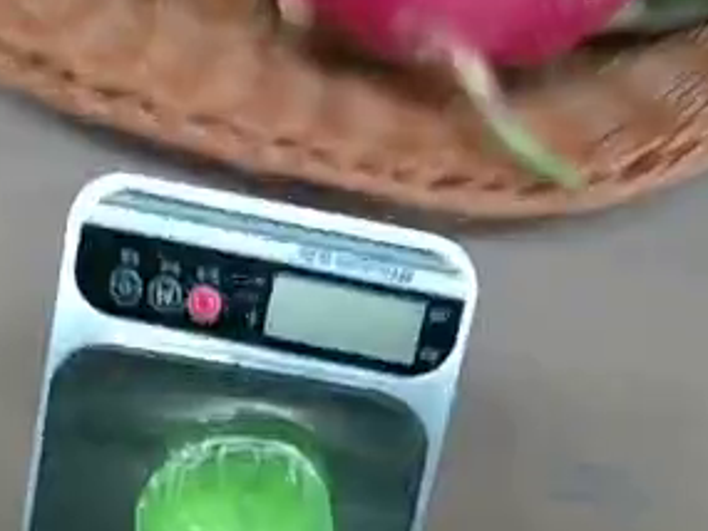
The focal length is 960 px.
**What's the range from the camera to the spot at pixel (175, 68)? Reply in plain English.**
The camera is 313 millimeters from the spot at pixel (175, 68).

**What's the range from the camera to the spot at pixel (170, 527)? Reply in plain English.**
The camera is 275 millimeters from the spot at pixel (170, 527).

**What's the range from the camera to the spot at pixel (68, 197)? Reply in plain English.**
The camera is 355 millimeters from the spot at pixel (68, 197).

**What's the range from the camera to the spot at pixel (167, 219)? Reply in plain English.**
The camera is 342 millimeters from the spot at pixel (167, 219).

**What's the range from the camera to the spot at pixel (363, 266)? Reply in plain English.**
The camera is 346 millimeters from the spot at pixel (363, 266).

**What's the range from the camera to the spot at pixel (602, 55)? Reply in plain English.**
The camera is 346 millimeters from the spot at pixel (602, 55).

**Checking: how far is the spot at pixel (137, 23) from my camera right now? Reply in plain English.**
Estimated at 332 millimeters.

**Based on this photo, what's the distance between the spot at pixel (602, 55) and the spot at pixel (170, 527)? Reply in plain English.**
~214 millimeters

